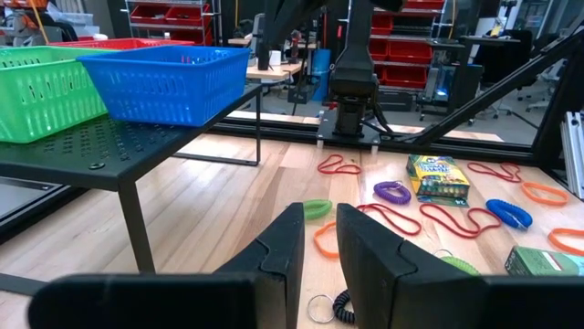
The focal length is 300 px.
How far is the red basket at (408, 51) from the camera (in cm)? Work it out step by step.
True span ≈ 53.1 cm
Edge pixels: (389, 50), (432, 53)
Apparent span = √((432 − 389)² + (53 − 50)²) = 43 px
Depth = focal length × true span / apparent span = 300 × 53.1 / 43 = 370.5 cm
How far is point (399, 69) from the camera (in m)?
4.022
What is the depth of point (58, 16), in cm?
201.5
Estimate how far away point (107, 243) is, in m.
0.326
